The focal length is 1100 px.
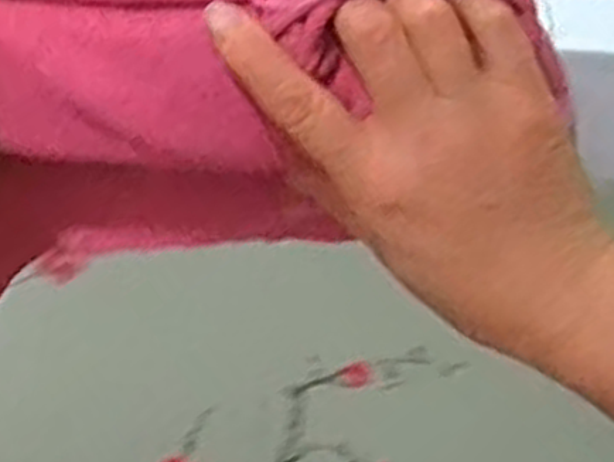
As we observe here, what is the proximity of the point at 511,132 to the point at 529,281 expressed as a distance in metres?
0.050

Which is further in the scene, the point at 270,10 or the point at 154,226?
the point at 154,226

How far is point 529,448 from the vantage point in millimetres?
633

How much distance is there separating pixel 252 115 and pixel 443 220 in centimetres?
8.1

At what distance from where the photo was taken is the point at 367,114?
1.264ft

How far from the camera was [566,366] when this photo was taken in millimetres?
377

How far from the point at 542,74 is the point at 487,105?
0.027m

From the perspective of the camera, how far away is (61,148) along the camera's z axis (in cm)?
41.4

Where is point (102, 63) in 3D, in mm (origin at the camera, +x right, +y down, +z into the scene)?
(-75, -62, 399)

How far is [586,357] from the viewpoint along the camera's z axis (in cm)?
37.1

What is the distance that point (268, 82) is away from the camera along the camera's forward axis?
38.3 centimetres

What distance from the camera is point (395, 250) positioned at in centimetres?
38.8

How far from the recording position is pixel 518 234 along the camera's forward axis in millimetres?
371

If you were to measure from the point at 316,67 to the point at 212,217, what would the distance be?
98 millimetres

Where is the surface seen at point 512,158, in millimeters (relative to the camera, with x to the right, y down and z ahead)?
(68, -24, 374)

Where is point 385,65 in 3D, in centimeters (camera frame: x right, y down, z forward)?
(2.7, -5.6, 37.6)

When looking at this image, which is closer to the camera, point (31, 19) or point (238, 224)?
point (31, 19)

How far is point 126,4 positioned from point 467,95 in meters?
0.126

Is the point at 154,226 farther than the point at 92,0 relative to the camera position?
Yes

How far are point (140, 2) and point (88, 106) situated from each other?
4.5cm

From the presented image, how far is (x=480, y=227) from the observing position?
0.373 metres
